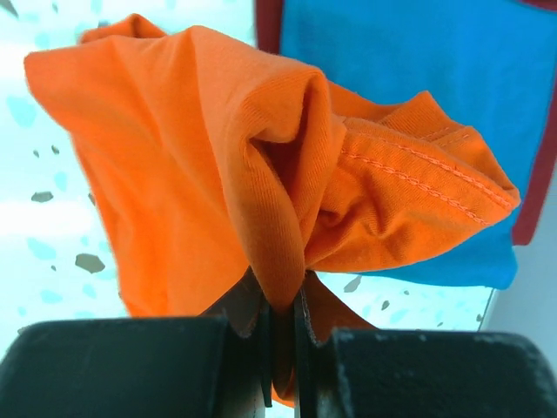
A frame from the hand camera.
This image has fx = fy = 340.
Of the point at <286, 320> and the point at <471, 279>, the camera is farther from the point at <471, 279>.
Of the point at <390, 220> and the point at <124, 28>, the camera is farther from the point at <124, 28>.
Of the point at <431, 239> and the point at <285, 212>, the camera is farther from the point at <431, 239>.
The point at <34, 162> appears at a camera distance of 22.7 centimetres.
